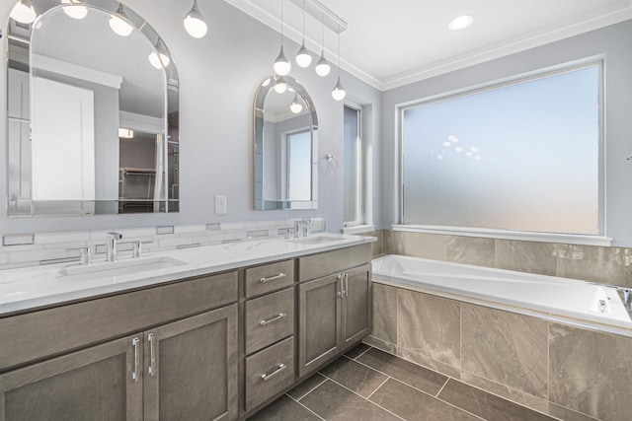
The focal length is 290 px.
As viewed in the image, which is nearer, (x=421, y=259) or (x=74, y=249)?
(x=74, y=249)

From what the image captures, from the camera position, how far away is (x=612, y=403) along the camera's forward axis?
1503 mm

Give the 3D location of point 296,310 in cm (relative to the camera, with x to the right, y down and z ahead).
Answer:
(-11, 60, 173)

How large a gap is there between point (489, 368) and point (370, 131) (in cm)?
255

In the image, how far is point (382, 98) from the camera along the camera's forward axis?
140 inches

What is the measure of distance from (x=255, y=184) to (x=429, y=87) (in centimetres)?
230

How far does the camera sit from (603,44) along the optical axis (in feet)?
7.41

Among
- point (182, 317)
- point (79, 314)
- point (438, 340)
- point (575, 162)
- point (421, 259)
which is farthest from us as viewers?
point (421, 259)

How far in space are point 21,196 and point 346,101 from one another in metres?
2.80

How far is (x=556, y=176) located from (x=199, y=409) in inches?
125

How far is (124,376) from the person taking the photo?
106cm

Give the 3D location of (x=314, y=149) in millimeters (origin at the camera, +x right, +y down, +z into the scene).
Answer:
(-13, -557, 2631)

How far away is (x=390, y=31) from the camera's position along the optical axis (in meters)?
2.47

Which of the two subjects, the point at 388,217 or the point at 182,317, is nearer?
the point at 182,317

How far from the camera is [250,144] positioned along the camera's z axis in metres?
2.13

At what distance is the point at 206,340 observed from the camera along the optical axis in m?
1.29

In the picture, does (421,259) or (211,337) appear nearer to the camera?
(211,337)

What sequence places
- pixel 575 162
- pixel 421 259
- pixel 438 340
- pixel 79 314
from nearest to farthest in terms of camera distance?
pixel 79 314, pixel 438 340, pixel 575 162, pixel 421 259

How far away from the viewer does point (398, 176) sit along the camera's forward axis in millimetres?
3508

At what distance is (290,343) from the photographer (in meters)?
1.69

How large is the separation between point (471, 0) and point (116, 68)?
2390mm

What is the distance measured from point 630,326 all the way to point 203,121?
2.64m

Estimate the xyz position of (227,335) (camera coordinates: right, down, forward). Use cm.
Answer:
(-42, 59, 137)
